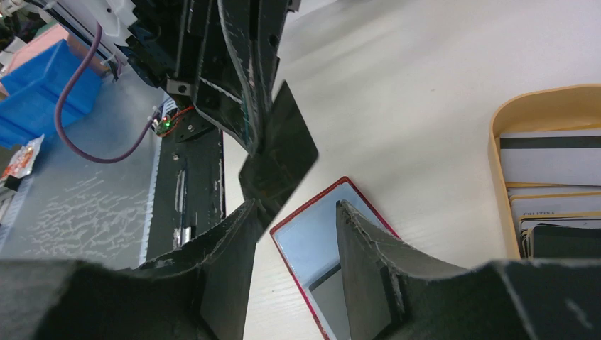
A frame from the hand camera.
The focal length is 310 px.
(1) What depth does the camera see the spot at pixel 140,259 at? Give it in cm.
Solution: 38.9 centimeters
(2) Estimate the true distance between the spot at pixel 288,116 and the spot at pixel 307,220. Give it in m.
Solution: 0.178 meters
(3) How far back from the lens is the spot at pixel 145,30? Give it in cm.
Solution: 30.0 centimeters
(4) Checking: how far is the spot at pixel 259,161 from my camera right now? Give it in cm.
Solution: 18.0 centimeters
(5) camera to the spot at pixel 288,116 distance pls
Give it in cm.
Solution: 15.9 centimeters
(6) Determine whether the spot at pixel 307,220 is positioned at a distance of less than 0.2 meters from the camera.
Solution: No
